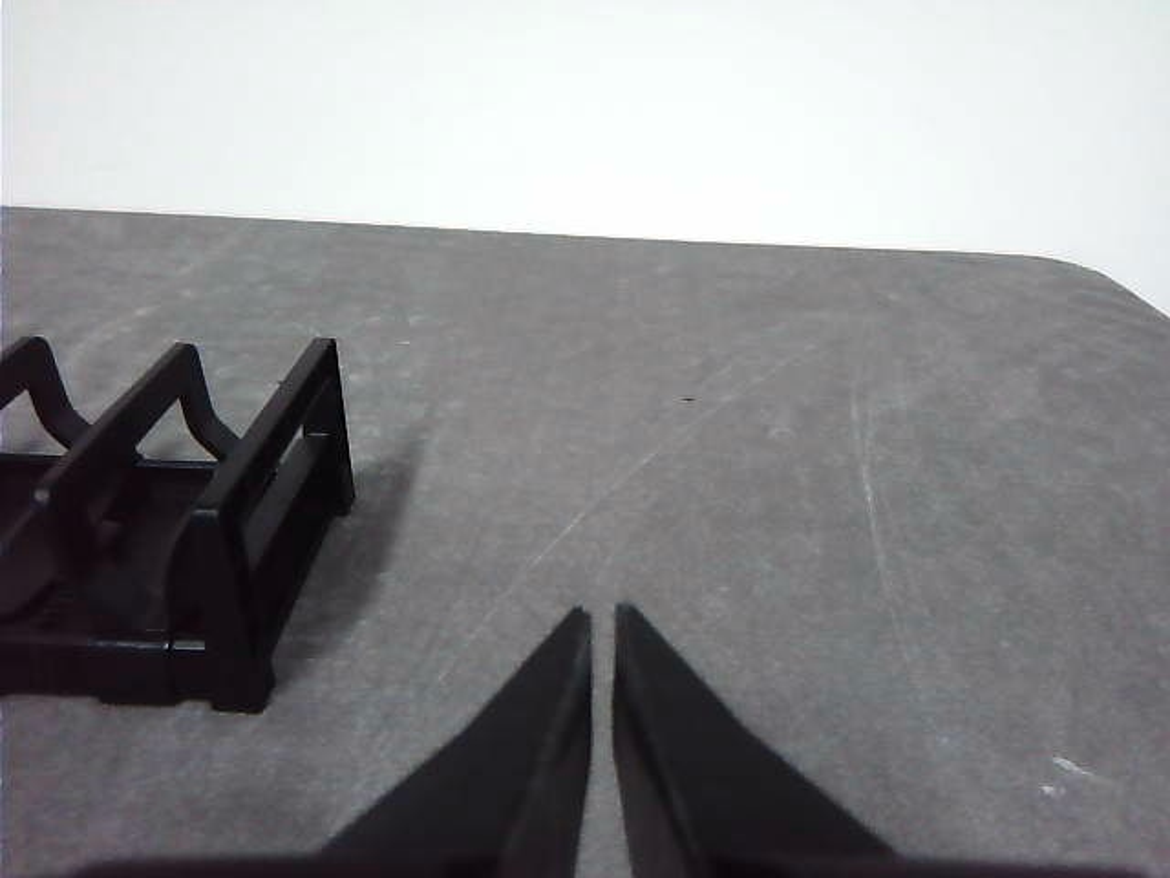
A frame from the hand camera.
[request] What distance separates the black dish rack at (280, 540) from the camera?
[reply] 283 millimeters
